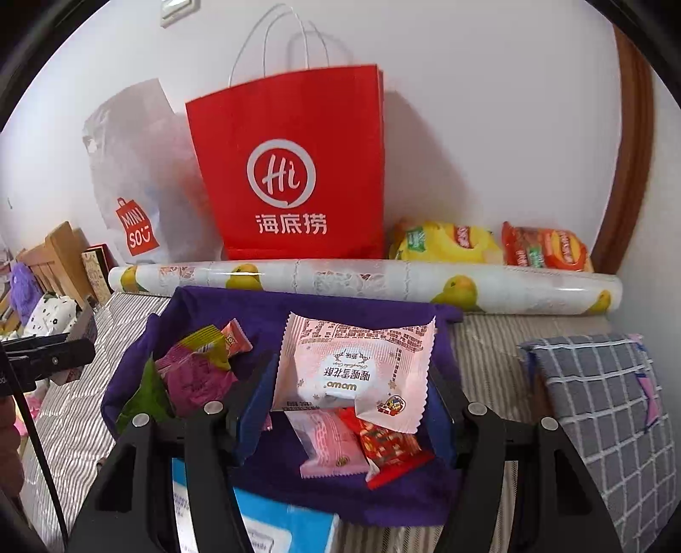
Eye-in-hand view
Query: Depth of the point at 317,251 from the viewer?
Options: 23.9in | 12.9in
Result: 12.9in
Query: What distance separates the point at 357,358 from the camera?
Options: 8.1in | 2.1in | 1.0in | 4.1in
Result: 4.1in
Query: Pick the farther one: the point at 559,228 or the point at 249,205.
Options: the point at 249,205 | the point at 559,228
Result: the point at 559,228
